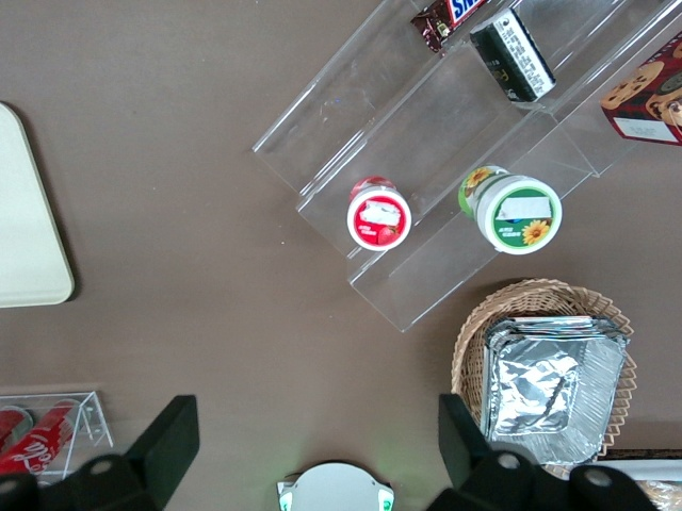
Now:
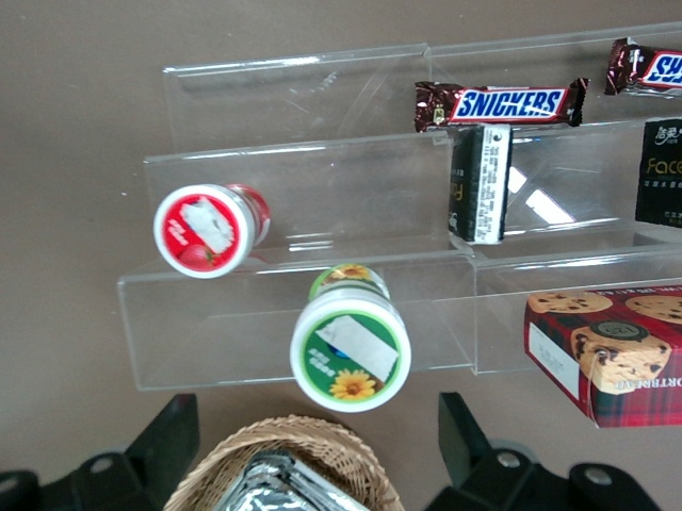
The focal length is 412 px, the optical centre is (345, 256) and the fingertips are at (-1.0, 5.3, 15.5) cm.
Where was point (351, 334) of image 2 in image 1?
[515, 206]
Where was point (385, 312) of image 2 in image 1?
[523, 181]
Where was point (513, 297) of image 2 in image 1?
[585, 107]
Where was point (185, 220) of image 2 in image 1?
[367, 221]
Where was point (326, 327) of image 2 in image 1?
[499, 212]
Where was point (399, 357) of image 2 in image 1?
[549, 198]
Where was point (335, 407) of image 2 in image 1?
[532, 249]
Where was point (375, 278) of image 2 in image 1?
[494, 168]
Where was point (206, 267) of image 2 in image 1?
[396, 237]
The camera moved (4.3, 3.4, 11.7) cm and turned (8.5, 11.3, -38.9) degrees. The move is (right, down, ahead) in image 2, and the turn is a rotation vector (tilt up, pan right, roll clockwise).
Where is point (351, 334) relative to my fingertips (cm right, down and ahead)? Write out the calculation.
In image 1: (515, 206)
Lens distortion: small
Corrected for the turn = (515, 206) rotated by (-8.5, -11.3, 38.9) degrees = (407, 350)
Disparity in x = 407 − 351 = 56 px
Pixels from centre = 407 − 345 = 62 px
Depth = (focal length × move right − pixels from centre × move ahead) ÷ disparity = (412 × 4.3 − 62 × 11.7) ÷ 56 = (1771.6 − 725.4) ÷ 56 = 1046.2 ÷ 56 = 18.7 cm
Right of the camera = (x − centre x) × depth ÷ focal length = (351 − 345) × 18.7 ÷ 412 = 0.3 cm
Down from the camera = (y − centre y) × depth ÷ focal length = (334 − 256) × 18.7 ÷ 412 = 3.5 cm
Offset = (right, down, depth) − fingertips = (0.3, 3.5, 18.7) − (-1.0, 5.3, 15.5) = (1.3, -1.8, 3.2) cm
Would closing now pinch that exact spot? no
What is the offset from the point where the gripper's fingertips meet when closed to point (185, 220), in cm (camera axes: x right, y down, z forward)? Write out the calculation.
In image 1: (367, 221)
Lens distortion: small
Corrected for the turn = (367, 221) rotated by (-8.5, -11.3, 38.9) degrees = (288, 273)
Disparity in x = 288 − 185 = 103 px
Pixels from centre = 288 − 345 = -57 px
Depth = (focal length × move right − pixels from centre × move ahead) ÷ disparity = (412 × 4.3 − (-57) × 11.7) ÷ 103 = (1771.6 − (-666.9)) ÷ 103 = 2438.5 ÷ 103 = 23.7 cm
Right of the camera = (x − centre x) × depth ÷ focal length = (185 − 345) × 23.7 ÷ 412 = -9.2 cm
Down from the camera = (y − centre y) × depth ÷ focal length = (220 − 256) × 23.7 ÷ 412 = -2.1 cm
Offset = (right, down, depth) − fingertips = (-9.2, -2.1, 23.7) − (-1.0, 5.3, 15.5) = (-8.2, -7.4, 8.2) cm
Would closing now pinch that exact spot? no
